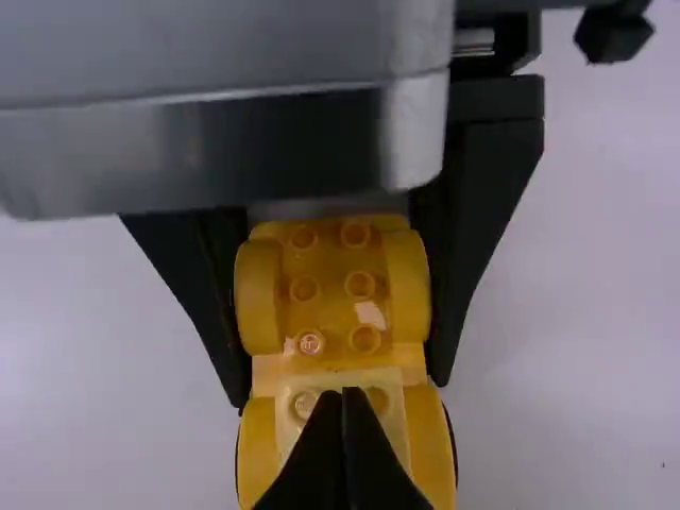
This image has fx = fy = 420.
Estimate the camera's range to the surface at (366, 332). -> Somewhere near 4.0 inches.
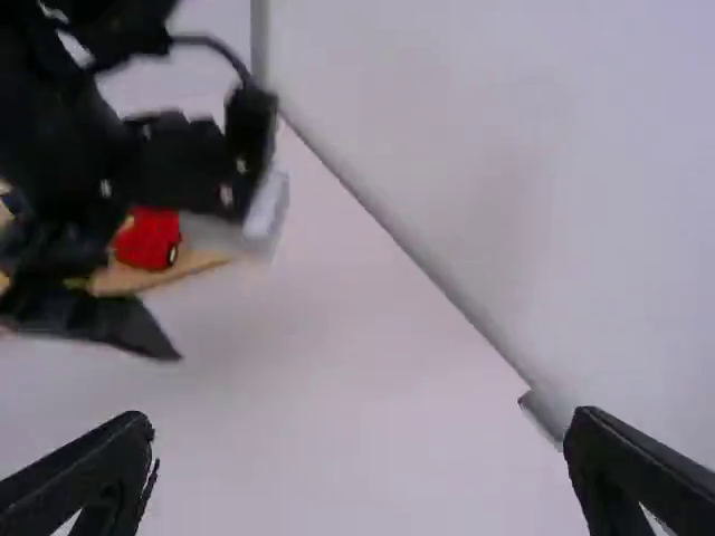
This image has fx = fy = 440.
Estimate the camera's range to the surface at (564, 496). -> Somewhere near 16.3 inches.
